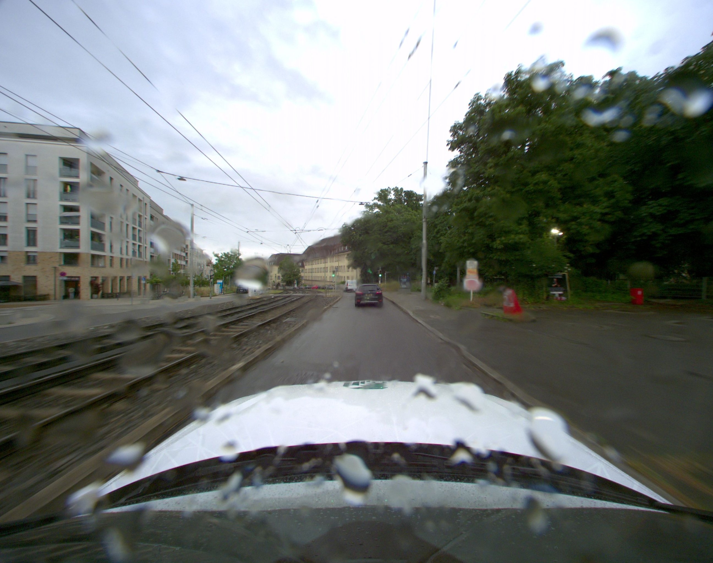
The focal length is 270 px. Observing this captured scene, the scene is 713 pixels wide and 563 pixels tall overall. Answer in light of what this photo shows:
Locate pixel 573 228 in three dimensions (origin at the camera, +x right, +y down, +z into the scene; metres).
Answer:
(10.98, -2.62, 13.78)

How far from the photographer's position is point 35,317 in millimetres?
14814

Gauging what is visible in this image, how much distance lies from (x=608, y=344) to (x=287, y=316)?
34.2 feet

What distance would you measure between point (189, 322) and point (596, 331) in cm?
1502

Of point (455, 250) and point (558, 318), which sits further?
point (455, 250)

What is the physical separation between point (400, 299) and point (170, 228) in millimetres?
78792

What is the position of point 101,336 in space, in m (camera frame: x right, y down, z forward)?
(-8.22, 1.75, 8.43)

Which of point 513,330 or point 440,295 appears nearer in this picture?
point 513,330

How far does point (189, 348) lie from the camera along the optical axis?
669 cm

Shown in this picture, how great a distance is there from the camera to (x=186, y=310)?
15.9 m

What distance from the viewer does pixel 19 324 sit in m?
12.2

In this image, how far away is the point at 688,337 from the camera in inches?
256

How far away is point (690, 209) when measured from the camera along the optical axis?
12097 mm

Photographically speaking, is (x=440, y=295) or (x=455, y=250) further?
(x=440, y=295)

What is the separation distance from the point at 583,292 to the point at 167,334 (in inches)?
792

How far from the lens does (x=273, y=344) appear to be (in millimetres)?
6077

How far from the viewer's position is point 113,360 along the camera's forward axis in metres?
5.33

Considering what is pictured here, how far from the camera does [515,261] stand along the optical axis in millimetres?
13914

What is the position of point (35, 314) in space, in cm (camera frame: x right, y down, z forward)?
(-1832, 191, 1500)

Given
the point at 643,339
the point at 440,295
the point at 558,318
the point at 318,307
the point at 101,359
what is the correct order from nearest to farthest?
the point at 101,359 < the point at 643,339 < the point at 558,318 < the point at 318,307 < the point at 440,295

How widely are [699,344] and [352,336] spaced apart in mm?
7884

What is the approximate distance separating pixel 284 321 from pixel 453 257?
11118mm

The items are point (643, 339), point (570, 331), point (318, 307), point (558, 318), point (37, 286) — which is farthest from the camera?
point (37, 286)
